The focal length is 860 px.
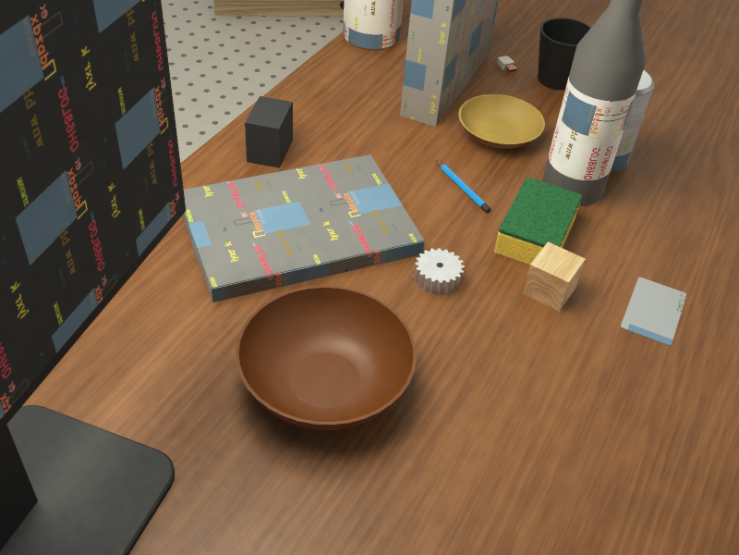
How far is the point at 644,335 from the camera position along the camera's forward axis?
894 mm

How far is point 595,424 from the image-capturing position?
81.0 centimetres

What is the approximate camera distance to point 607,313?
0.914 metres

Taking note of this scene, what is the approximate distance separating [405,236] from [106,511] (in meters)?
0.427

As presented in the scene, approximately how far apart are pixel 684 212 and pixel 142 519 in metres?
0.721

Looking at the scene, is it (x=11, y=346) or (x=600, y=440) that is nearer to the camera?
(x=11, y=346)

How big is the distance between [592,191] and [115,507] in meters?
0.644

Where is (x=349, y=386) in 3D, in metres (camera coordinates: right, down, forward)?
(-0.019, 0.104, 0.819)

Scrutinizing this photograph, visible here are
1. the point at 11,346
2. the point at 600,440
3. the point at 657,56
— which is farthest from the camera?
the point at 657,56

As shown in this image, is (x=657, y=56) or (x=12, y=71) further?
(x=657, y=56)

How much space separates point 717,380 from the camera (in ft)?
2.812

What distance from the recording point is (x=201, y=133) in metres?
2.337

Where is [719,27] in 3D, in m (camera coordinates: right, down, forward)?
(0.566, -0.405, 1.384)

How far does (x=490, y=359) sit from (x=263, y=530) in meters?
0.287

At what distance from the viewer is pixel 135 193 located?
690mm

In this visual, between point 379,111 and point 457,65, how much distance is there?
0.120 meters

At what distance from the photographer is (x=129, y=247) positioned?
70.8 centimetres

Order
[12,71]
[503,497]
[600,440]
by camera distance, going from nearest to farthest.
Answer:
[12,71] → [503,497] → [600,440]

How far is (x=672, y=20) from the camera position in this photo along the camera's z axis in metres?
1.390

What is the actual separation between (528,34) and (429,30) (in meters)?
0.338

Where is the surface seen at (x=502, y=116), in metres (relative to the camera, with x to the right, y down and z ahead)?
(0.179, -0.218, 1.155)

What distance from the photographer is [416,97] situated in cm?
112.0

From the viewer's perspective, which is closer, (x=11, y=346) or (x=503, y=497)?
(x=11, y=346)
